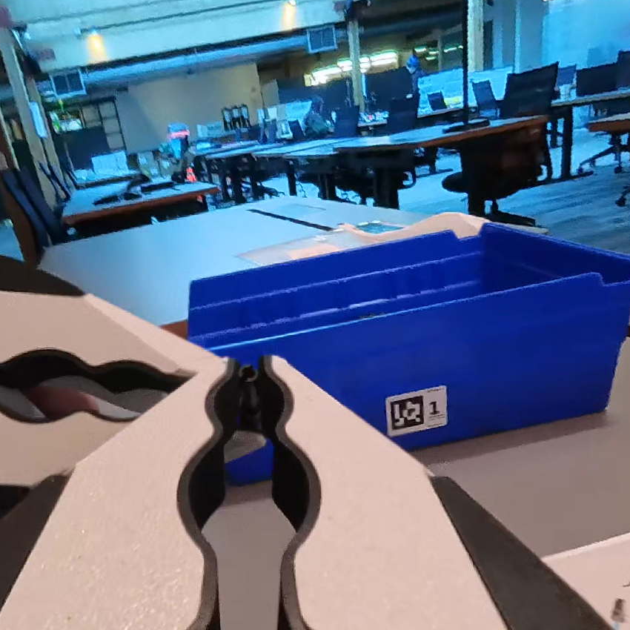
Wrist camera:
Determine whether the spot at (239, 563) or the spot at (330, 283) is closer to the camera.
spot at (239, 563)
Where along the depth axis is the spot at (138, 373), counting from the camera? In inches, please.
6.4
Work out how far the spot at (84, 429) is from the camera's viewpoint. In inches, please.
6.0
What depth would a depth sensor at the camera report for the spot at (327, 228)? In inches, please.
48.1
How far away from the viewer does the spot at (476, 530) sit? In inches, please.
3.3
